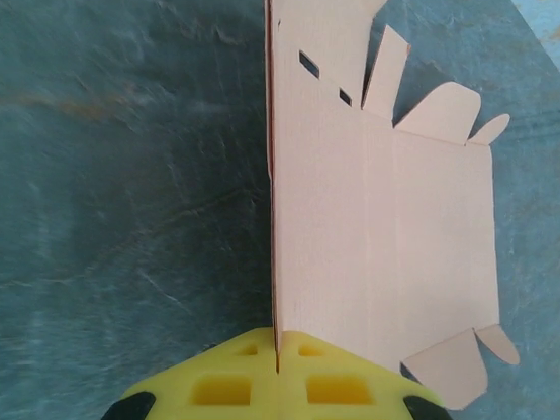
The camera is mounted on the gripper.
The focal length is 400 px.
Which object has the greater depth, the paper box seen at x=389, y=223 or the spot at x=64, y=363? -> paper box seen at x=389, y=223
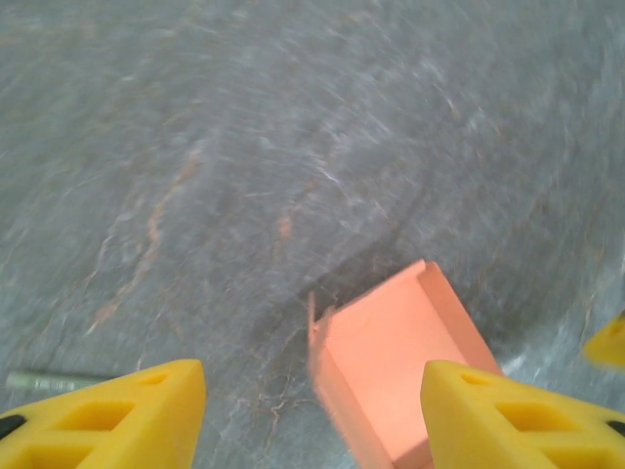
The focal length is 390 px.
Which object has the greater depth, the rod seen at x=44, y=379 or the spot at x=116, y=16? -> spot at x=116, y=16
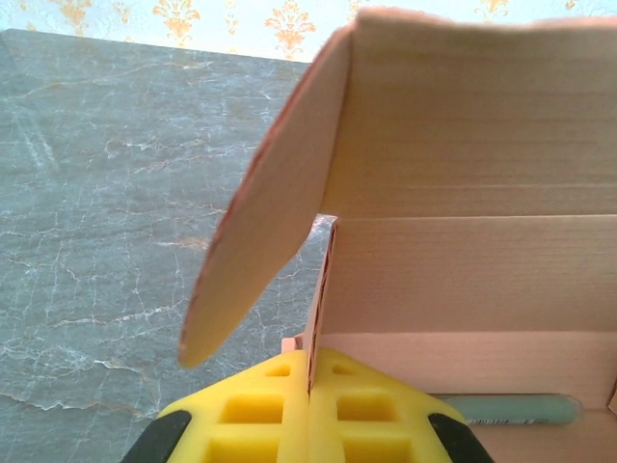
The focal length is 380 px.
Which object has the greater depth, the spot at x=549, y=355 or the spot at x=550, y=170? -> spot at x=549, y=355
